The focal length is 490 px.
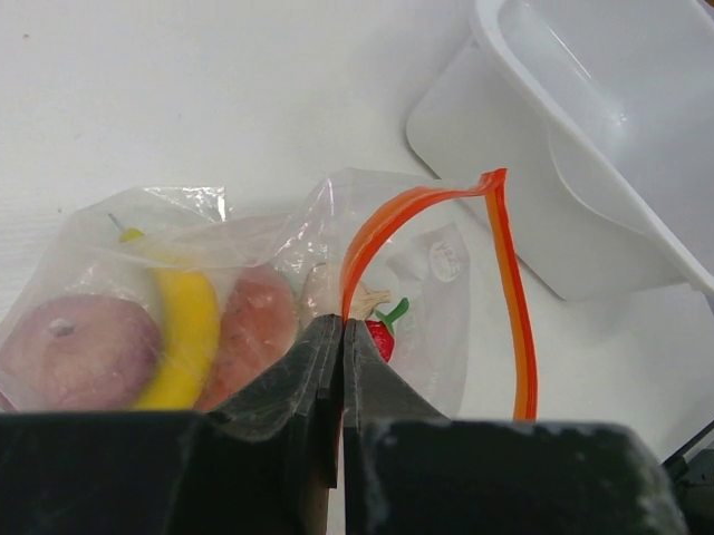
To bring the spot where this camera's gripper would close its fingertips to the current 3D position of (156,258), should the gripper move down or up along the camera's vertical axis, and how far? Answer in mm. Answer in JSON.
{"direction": "up", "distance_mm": 24}

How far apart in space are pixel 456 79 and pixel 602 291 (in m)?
0.239

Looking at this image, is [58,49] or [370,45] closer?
[58,49]

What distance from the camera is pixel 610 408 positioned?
0.487 meters

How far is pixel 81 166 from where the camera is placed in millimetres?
308

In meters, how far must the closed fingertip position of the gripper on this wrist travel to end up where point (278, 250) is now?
0.212

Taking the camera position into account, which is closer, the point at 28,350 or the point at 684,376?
the point at 28,350

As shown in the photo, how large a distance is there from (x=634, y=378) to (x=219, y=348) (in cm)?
45.9

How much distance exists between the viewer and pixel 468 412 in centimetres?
39.7

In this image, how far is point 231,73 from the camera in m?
0.389

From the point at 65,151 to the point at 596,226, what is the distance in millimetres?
390

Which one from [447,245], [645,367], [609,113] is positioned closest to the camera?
[447,245]

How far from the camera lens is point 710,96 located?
59.8cm

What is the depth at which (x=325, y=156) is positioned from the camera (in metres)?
0.409

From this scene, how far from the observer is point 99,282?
0.284 m

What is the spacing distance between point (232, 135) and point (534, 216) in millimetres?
262

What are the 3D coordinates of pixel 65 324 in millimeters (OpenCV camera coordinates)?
(-157, 31, 259)

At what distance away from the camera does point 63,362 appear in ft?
0.805

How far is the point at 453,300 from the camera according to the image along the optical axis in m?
0.425

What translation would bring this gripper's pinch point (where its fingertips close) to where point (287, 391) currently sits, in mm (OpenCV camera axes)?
(-9, 4, -61)

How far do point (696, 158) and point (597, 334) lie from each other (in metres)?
0.231

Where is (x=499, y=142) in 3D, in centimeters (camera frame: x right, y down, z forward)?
(11.3, -10.0, 38.5)

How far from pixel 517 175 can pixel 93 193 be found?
31.5 centimetres

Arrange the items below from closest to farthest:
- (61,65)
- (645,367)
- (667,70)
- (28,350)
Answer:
(28,350)
(61,65)
(645,367)
(667,70)

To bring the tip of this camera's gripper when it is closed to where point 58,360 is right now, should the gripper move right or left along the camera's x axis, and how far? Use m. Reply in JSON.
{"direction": "left", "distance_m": 0.149}

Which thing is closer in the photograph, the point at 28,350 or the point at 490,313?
the point at 28,350

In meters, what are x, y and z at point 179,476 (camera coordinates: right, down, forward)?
(-0.012, 0.014, 0.033)
